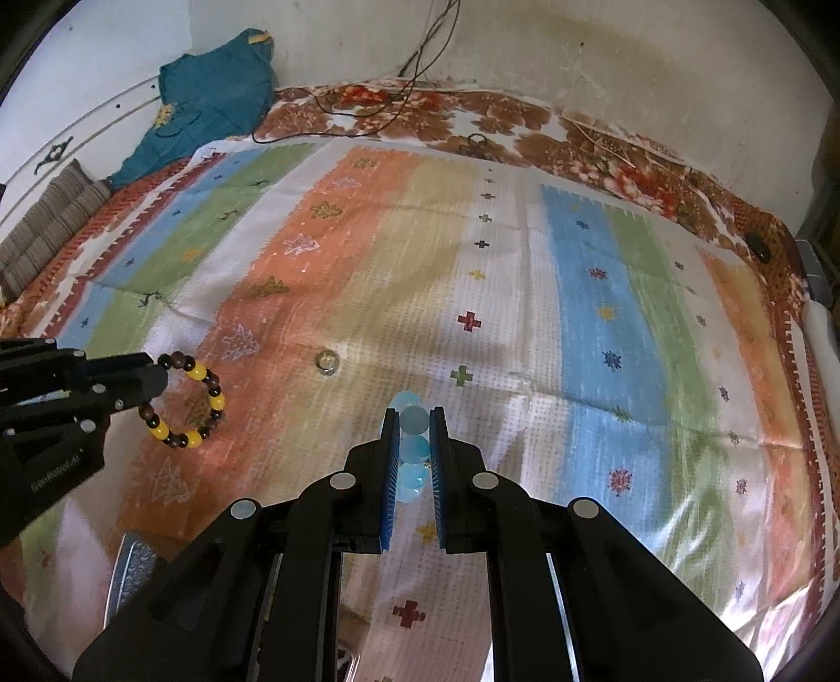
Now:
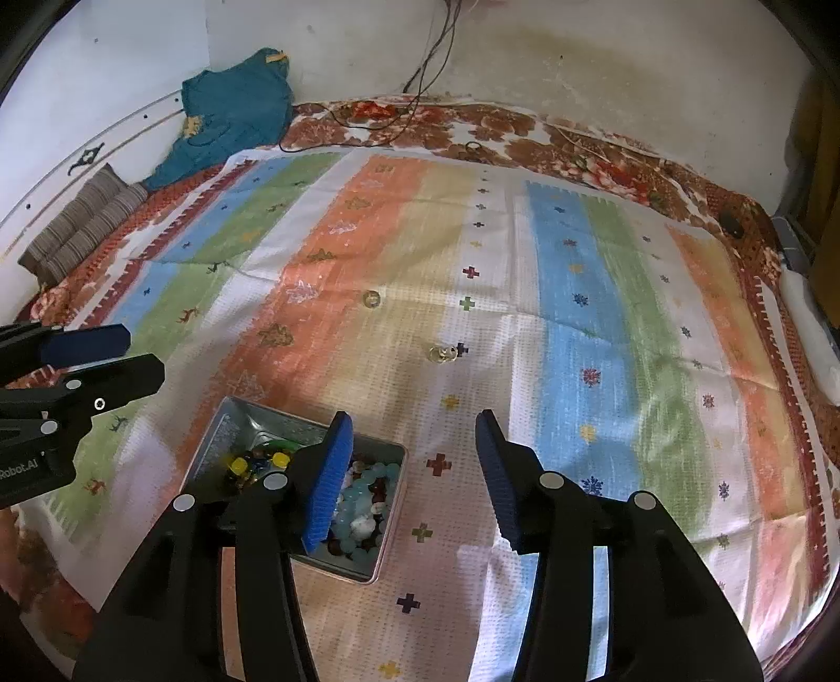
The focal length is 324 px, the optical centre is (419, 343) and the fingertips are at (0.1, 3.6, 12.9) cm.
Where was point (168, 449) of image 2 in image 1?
[98, 542]
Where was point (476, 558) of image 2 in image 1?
out of view
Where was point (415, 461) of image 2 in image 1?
[377, 606]
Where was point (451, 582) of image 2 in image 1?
out of view
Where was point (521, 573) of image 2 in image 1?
out of view
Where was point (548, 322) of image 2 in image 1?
[573, 406]
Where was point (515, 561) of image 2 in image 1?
out of view
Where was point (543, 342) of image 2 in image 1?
[564, 439]
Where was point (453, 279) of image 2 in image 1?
[443, 333]
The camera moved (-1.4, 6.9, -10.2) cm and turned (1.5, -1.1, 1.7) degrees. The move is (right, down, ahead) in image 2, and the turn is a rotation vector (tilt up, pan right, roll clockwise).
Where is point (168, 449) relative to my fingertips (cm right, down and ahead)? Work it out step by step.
Match in image 1: (98, 542)
Lens distortion: too large to triangulate
Depth by eye ≈ 21.6 cm
Right of the camera ≈ -22.8 cm
Down from the camera ≈ 9.7 cm
Offset = (right, down, depth) - fingertips = (-22.8, 9.7, 21.6) - (0.1, 3.6, 12.9) = (-22.9, 6.1, 8.7) cm
Between the fingers? no
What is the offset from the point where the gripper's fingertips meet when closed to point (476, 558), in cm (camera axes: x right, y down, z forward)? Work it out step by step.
Match in image 1: out of view, so can't triangulate
Depth by eye ≈ 17.8 cm
Right of the camera ≈ 3.8 cm
Down from the camera ≈ 14.4 cm
Offset = (right, down, depth) - fingertips = (3.8, 14.4, 17.8) - (0.1, 3.6, 12.9) = (3.7, 10.8, 4.9) cm
Between the fingers? no
